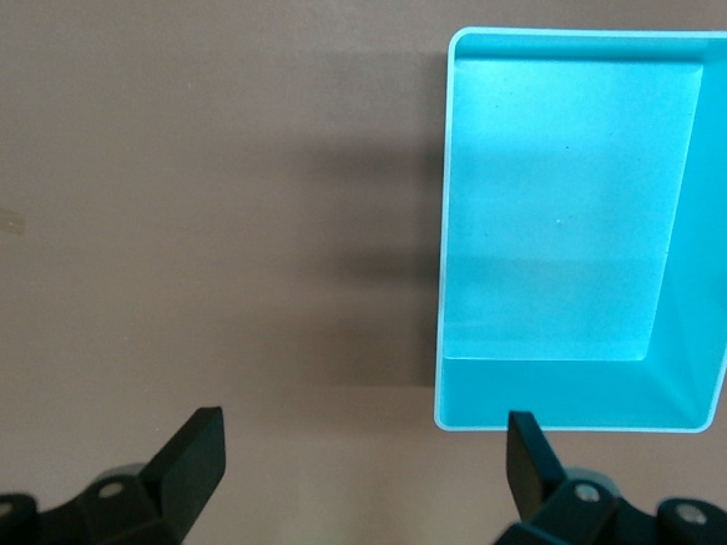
How far left or right should I steer the arm to line up with the blue box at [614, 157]? Round it. Write numbers in words. -> twenty-one centimetres to the right
How far does the blue box lie from the point of view of this shot? Round it. Write numbers in words. -> forty-four centimetres
how far up or down should you move the gripper, in its own frame, to line up on the blue box? Round it. Write numbers in words. -> eleven centimetres up
